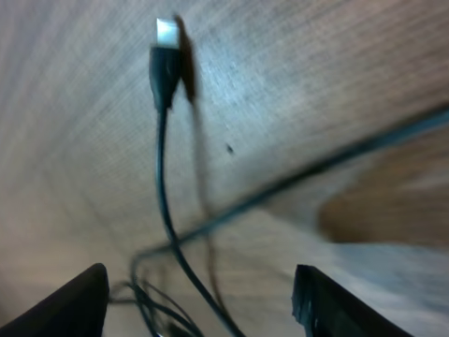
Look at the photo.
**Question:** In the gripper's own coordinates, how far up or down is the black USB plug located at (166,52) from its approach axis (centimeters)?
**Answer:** Roughly 6.4 cm up.

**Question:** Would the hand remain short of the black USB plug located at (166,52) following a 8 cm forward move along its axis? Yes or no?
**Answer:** No

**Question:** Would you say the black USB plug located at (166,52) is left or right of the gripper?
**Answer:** Left, as far as I can tell.

